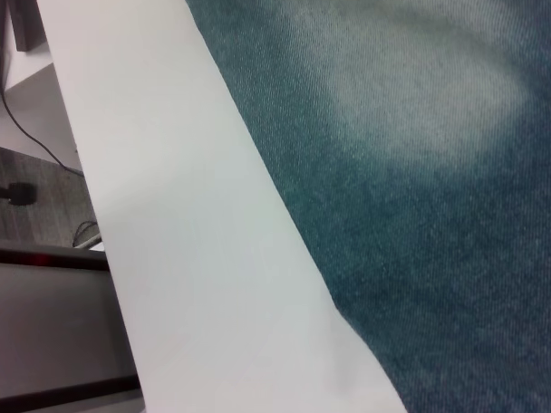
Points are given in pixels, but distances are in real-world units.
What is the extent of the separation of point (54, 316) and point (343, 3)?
46.0 centimetres

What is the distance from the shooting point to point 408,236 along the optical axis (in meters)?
0.215

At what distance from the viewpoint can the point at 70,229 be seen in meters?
1.264

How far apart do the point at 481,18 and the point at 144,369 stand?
8.35 inches

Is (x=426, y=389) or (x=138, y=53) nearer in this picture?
(x=426, y=389)

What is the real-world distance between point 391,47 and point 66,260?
50.1 centimetres

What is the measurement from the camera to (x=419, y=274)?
0.691 feet

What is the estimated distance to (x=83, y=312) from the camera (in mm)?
602

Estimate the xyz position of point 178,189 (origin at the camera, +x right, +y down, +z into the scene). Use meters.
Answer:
(-0.048, -0.008, 0.270)

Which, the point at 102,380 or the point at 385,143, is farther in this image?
the point at 102,380

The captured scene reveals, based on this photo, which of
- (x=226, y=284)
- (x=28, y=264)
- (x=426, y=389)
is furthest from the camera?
(x=28, y=264)

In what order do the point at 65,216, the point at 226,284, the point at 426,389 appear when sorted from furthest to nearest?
the point at 65,216, the point at 226,284, the point at 426,389

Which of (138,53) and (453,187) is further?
(138,53)

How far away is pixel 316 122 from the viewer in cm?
23.9

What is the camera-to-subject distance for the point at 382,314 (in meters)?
0.215

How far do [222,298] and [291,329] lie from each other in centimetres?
3.7

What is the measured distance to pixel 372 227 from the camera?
0.221m

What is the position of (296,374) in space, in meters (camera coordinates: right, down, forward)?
(0.009, 0.070, 0.229)

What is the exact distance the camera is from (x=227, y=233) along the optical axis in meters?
0.254

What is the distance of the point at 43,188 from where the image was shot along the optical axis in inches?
51.85

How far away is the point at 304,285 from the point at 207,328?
0.051 m

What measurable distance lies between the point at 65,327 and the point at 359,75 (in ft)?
1.502

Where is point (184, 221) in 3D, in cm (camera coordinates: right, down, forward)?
(-4.4, 0.7, 26.5)
